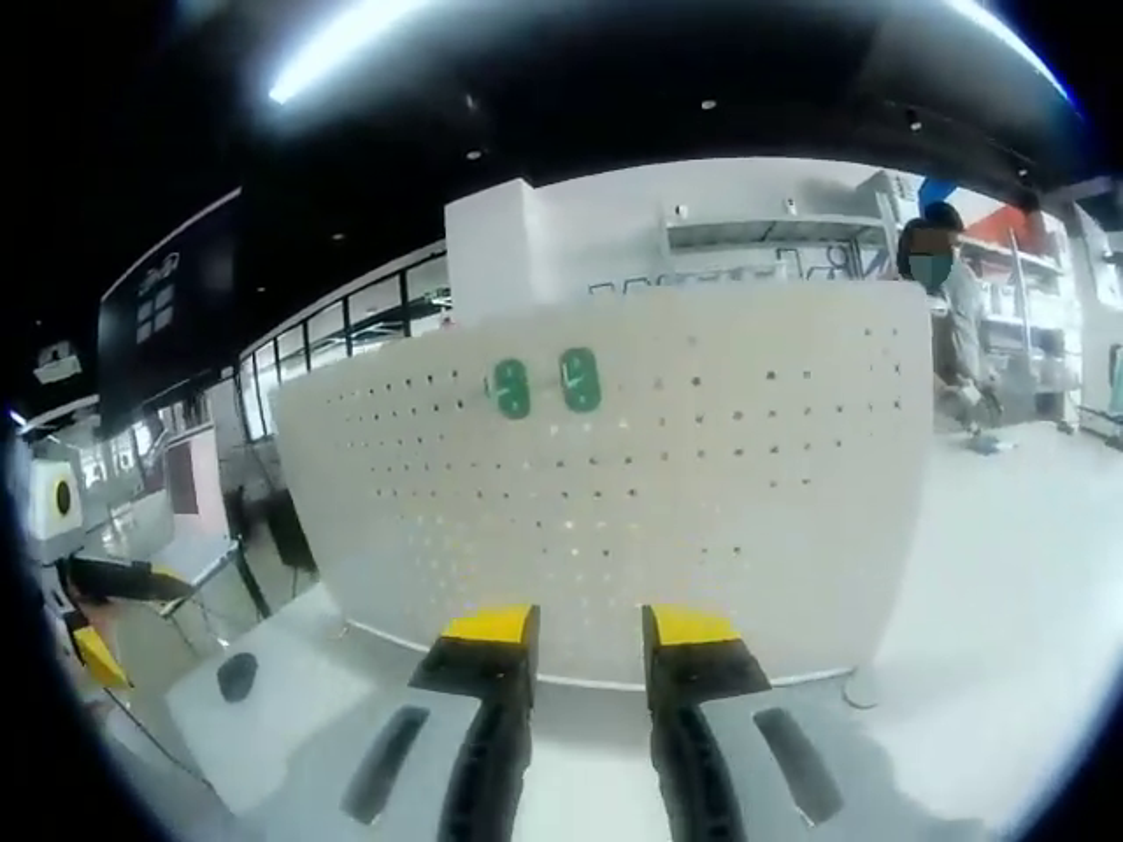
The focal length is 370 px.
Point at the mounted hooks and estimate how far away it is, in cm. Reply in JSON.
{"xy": [581, 379], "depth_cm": 25.4}
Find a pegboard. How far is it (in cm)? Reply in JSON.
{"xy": [702, 492], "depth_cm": 25.1}
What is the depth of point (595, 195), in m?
2.468
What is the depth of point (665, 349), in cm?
23.5
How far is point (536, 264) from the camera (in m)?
2.546
